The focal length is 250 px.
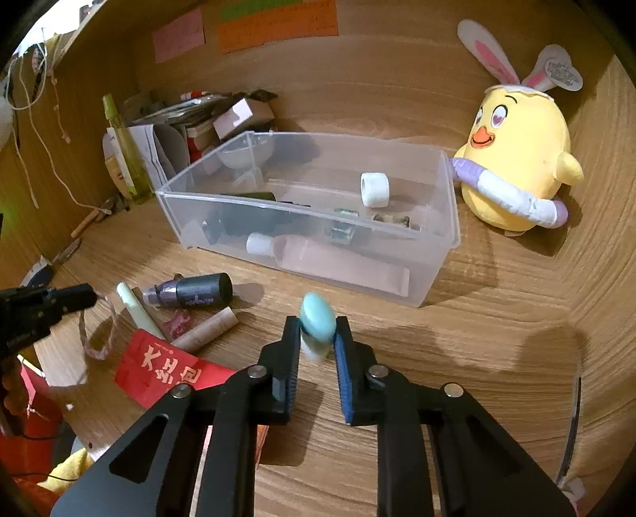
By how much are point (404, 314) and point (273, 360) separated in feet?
0.414

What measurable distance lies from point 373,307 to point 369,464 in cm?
11.7

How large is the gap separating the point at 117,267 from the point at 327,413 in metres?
0.300

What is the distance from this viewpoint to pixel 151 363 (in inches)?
5.55

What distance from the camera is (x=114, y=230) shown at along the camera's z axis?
1.018 ft

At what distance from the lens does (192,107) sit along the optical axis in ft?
0.882

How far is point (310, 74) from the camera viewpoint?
0.958ft

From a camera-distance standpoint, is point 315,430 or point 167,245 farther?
point 167,245

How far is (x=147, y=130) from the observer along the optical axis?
0.260 metres

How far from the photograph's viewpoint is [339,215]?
0.146 m

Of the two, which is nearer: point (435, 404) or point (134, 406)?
point (435, 404)

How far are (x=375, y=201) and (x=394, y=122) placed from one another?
0.163m

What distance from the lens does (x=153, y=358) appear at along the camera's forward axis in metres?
0.143

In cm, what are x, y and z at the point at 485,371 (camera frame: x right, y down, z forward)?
(12.6, 7.9, 13.5)

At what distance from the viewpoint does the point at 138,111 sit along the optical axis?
332 millimetres

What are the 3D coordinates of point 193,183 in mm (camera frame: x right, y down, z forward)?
(-131, -88, 235)

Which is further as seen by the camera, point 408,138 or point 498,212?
point 408,138
